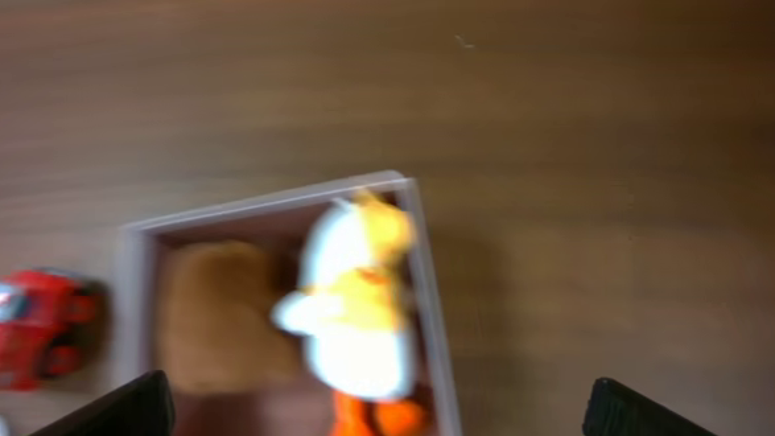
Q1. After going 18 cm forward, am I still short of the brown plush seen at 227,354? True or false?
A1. False

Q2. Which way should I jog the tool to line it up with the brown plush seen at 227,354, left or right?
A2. Left

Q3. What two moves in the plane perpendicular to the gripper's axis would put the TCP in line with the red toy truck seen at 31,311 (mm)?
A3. Left by 274 mm; down by 116 mm

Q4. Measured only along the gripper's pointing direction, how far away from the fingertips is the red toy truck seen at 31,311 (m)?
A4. Approximately 0.198 m

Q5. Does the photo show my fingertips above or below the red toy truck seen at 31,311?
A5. Below

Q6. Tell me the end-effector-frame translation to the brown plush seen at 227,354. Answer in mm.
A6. Left by 102 mm; down by 110 mm; forward by 143 mm

